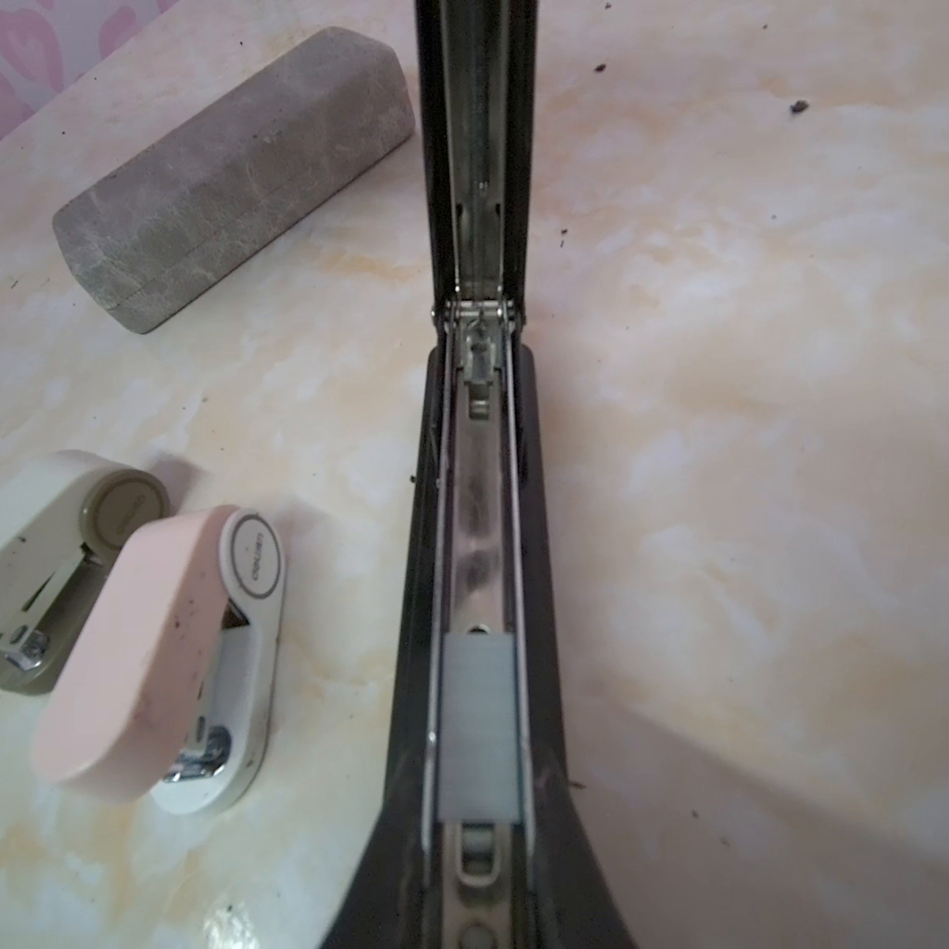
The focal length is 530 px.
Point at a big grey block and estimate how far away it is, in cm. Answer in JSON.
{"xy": [153, 235], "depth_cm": 20.8}
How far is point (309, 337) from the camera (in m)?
0.20
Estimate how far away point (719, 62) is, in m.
0.22
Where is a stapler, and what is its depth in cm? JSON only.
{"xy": [5, 587], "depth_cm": 13.9}
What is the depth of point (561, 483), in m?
0.14
